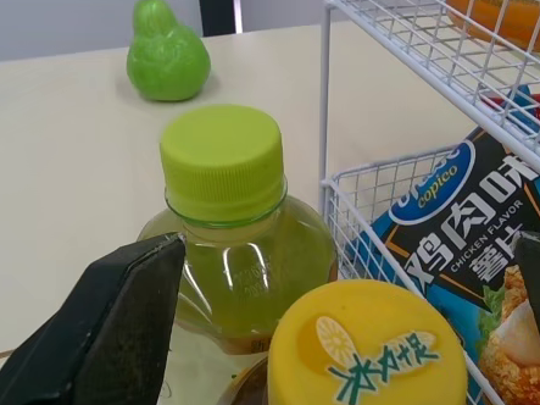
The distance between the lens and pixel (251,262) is 5 inches.
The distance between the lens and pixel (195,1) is 27 inches.
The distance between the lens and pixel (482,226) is 7 inches.
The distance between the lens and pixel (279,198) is 5 inches.
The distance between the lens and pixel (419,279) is 8 inches.
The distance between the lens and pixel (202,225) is 5 inches.
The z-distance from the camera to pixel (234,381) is 4 inches.
